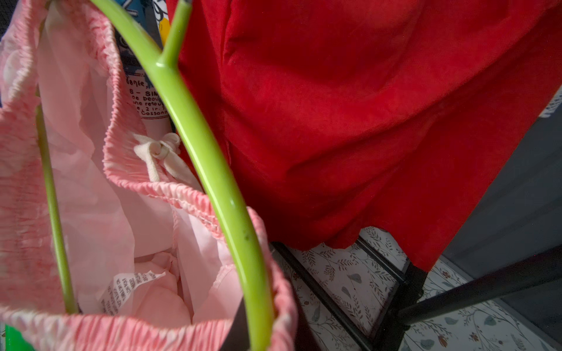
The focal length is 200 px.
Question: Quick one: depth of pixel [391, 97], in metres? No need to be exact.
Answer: 0.19 m

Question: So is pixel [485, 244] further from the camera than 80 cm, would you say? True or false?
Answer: false

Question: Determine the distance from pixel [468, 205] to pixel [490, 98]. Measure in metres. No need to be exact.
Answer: 0.13 m

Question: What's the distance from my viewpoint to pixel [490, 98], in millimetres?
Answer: 216 mm

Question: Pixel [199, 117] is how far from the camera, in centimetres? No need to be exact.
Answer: 7 cm

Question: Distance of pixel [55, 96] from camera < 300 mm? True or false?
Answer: true

